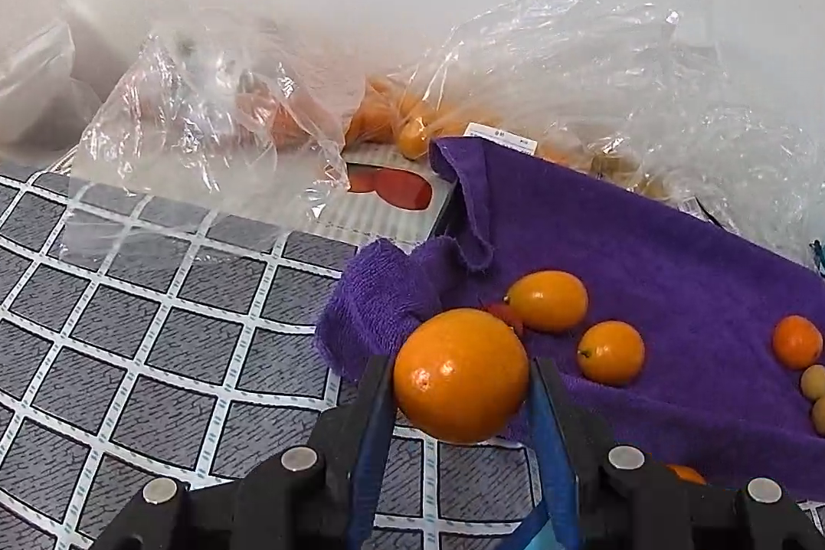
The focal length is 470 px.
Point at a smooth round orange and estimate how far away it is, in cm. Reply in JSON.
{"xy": [461, 368], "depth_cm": 10.3}
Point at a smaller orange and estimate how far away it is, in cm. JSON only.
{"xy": [610, 348], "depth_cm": 20.5}
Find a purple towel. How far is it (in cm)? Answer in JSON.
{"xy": [525, 213], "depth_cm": 32.4}
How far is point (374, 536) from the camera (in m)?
0.136
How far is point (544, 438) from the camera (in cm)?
9.4
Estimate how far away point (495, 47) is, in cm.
37.0
